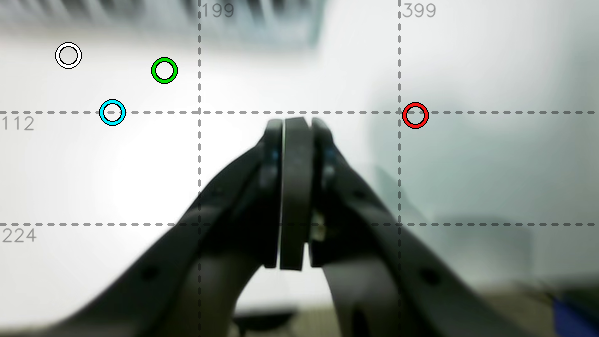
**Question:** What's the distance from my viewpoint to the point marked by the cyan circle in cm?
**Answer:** 19.7

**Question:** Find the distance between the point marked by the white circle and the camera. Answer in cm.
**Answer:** 19.9

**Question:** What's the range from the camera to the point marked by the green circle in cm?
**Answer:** 19.1

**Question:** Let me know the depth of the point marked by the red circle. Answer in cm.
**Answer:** 17.2

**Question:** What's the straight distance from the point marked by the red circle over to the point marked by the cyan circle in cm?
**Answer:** 16.8

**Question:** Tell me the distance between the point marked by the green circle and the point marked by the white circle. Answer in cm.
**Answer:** 6.2

